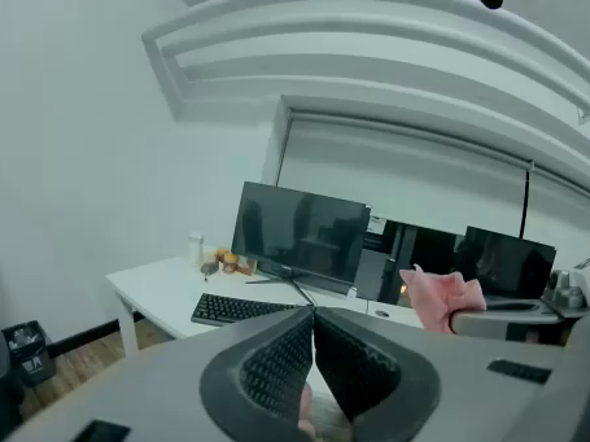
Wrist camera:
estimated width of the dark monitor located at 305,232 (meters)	0.36
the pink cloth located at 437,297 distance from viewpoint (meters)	0.17
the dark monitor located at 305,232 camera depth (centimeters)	87
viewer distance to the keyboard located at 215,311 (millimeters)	566
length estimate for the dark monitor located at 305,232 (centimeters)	60
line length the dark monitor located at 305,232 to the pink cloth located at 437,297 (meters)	0.71
